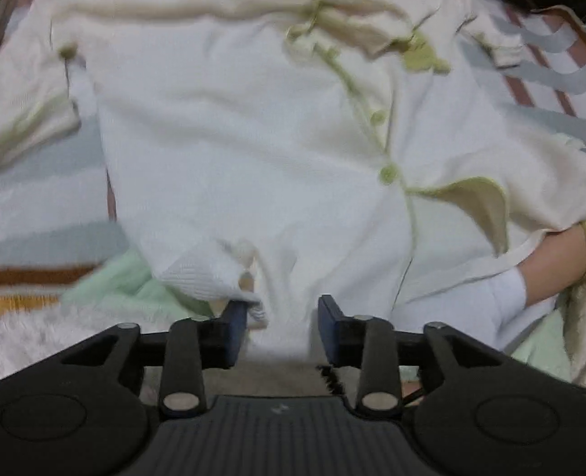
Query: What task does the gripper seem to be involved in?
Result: Handling or folding clothing
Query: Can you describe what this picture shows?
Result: A black two-fingered gripper reaches toward a cream garment with yellow-green trim and buttons, spread out over striped fabric with other cloth around it.
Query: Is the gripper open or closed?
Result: Open
Query: how much further is the point at (526, 52) than the point at (152, 25) from the cam
Give it in inches. Number only.
Result: 8.5
